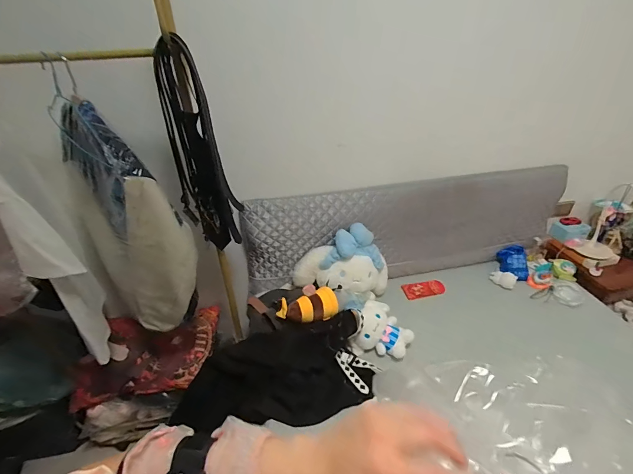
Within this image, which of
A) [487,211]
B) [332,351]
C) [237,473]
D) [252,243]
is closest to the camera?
[237,473]

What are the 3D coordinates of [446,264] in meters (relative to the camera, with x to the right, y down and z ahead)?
(0.670, 0.141, 1.693)

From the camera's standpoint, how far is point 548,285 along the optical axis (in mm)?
1554

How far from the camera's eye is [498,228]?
66.52 inches

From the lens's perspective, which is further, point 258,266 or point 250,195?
point 258,266

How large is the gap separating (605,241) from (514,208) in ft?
1.724

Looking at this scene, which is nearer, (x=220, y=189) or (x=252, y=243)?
(x=220, y=189)

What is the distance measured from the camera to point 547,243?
169.6 centimetres

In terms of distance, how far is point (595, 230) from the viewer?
65.96 inches

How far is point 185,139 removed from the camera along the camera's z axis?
0.883 m

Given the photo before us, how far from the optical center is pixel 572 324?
145.5 centimetres

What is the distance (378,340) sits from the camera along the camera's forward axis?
1262 millimetres

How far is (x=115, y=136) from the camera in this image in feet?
2.670

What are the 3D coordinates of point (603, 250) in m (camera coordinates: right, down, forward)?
(1.473, 0.068, 1.669)

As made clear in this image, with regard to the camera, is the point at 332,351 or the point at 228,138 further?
the point at 332,351

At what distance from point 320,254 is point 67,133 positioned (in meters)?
0.902

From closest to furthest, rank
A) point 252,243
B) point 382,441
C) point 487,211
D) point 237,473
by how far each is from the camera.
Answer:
1. point 382,441
2. point 237,473
3. point 252,243
4. point 487,211

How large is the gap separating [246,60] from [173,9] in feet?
0.827

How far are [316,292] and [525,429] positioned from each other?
0.918 m

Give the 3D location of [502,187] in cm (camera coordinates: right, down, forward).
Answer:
(91.4, -24.4, 160.8)

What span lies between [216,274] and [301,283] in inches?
16.96

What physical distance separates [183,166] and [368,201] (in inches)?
29.49

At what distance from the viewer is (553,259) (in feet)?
5.450
